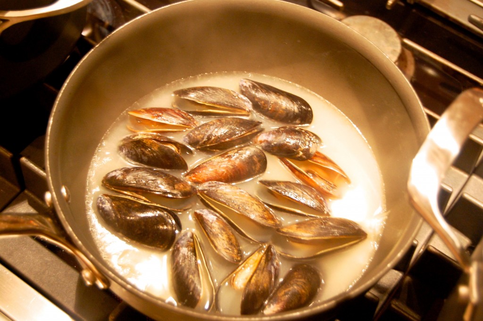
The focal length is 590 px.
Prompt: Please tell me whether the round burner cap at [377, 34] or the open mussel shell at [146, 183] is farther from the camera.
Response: round burner cap

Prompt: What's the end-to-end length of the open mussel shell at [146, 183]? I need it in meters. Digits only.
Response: 0.062

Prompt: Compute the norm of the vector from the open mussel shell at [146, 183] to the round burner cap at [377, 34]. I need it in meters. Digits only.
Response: 0.250

